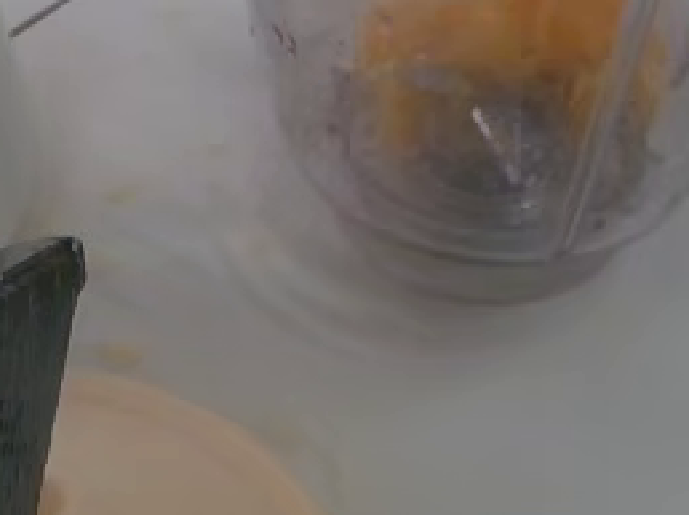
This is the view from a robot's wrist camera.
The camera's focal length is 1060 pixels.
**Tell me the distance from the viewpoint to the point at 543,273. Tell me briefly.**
In this image, the depth of the point at 543,273 is roughly 0.237 m.

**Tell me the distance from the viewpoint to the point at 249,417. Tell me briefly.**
In this image, the depth of the point at 249,417 is roughly 0.211 m.

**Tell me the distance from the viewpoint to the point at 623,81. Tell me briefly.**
In this image, the depth of the point at 623,81 is roughly 0.202 m.

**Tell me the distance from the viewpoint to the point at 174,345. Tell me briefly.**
In this image, the depth of the point at 174,345 is roughly 0.223 m.

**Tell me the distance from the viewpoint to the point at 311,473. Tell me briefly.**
In this image, the depth of the point at 311,473 is roughly 0.202 m.

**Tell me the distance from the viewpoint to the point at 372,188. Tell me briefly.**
In this image, the depth of the point at 372,188 is roughly 0.213 m.

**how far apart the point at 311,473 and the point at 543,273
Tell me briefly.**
The straight-line distance between the point at 311,473 and the point at 543,273 is 0.072 m.

